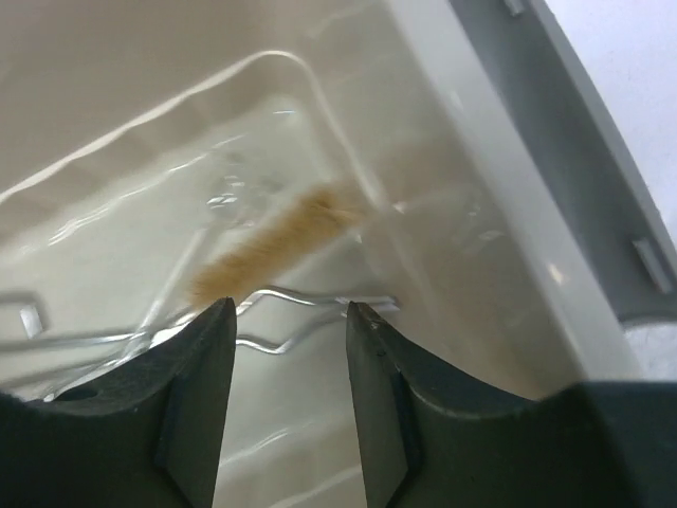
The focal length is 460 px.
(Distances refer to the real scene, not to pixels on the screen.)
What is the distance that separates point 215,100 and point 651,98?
220 mm

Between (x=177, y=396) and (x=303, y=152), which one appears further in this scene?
(x=303, y=152)

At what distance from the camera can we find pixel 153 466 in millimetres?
61

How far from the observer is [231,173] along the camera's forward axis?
0.775 feet

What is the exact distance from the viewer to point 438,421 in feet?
0.181

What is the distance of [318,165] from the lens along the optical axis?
0.237 metres

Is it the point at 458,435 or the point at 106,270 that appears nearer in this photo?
the point at 458,435

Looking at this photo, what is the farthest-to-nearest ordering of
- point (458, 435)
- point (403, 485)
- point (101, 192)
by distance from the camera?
1. point (101, 192)
2. point (403, 485)
3. point (458, 435)

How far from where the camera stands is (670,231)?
0.793 feet

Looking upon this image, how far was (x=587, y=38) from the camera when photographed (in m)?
0.239

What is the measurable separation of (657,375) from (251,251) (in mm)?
214

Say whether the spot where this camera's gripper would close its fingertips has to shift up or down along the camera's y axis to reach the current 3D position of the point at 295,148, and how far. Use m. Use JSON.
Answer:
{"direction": "up", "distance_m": 0.072}

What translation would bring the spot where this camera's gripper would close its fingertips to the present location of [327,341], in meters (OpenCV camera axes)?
(0.010, 0.027, 0.090)

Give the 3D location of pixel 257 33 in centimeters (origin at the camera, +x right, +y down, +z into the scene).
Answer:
(-4.1, -11.1, 22.7)

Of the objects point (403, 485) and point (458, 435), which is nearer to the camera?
point (458, 435)

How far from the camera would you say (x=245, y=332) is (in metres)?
0.238

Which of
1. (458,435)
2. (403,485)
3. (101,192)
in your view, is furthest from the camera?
(101,192)

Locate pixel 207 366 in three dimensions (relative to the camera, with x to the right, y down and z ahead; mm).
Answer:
(-29, 25, 98)

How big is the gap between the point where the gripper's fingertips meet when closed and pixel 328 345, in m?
0.095

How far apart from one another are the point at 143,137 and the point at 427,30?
0.508ft

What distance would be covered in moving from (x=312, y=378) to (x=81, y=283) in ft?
0.438

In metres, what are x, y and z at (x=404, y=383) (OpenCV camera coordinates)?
(0.011, 0.023, 0.082)

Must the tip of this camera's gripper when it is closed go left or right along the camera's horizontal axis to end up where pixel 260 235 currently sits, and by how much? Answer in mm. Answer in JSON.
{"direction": "left", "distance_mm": 25}

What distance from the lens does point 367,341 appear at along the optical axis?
0.107 metres

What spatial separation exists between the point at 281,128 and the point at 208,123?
0.039 meters

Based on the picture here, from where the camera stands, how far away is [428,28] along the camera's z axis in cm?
23.0

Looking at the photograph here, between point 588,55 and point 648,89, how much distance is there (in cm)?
3.4
